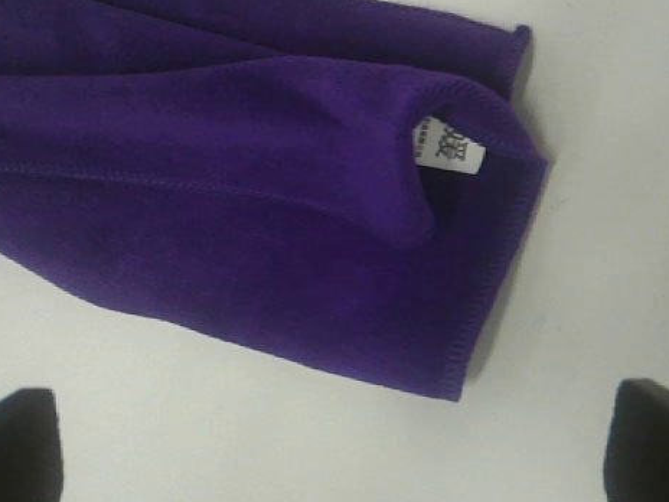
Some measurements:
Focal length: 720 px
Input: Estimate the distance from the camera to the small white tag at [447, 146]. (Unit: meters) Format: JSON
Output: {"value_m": 0.253}
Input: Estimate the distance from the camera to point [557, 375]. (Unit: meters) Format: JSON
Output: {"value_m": 0.251}
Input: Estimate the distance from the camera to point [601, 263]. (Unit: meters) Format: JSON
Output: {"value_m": 0.246}
